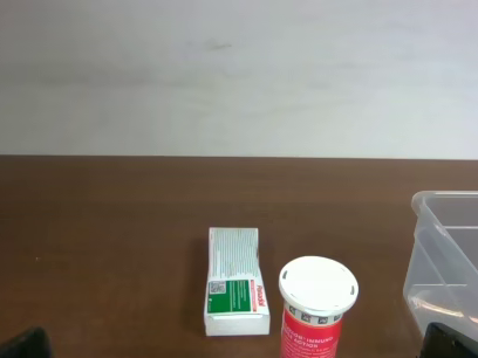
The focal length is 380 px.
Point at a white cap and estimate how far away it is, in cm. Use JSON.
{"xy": [318, 284], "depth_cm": 16.2}
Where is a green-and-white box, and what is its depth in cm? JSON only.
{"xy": [237, 314], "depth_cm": 29.4}
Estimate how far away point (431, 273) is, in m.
0.292
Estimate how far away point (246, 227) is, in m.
0.447
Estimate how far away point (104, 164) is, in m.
0.594
